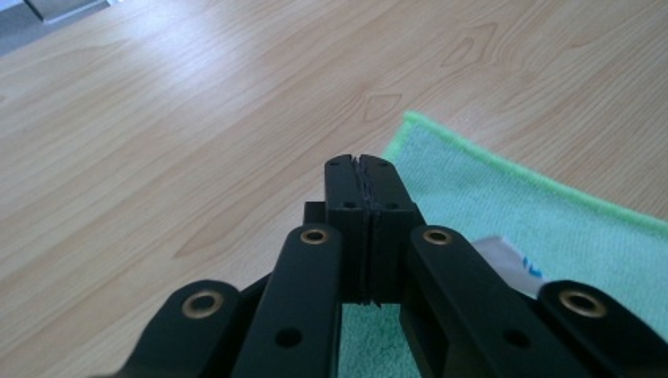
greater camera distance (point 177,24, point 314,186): point 177,24
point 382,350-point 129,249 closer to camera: point 382,350
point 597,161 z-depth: 0.186 m
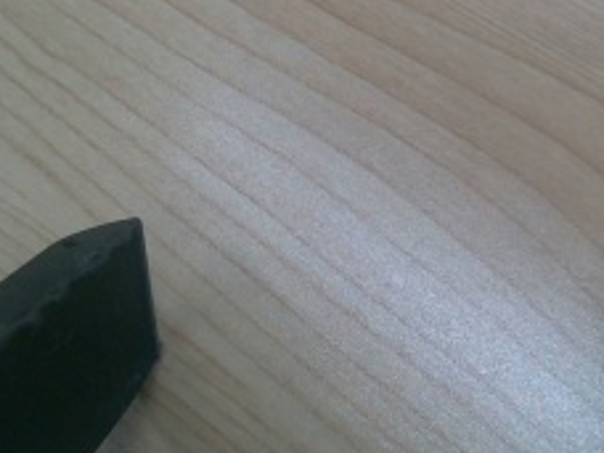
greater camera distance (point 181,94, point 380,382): point 181,94
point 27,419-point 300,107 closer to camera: point 27,419
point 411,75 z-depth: 0.119 m
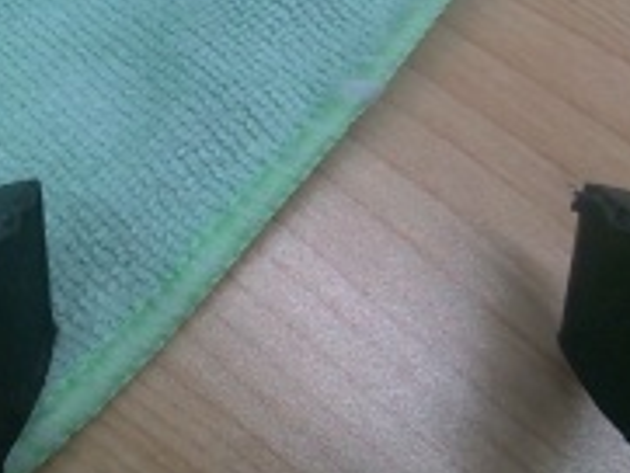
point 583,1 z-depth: 0.133 m
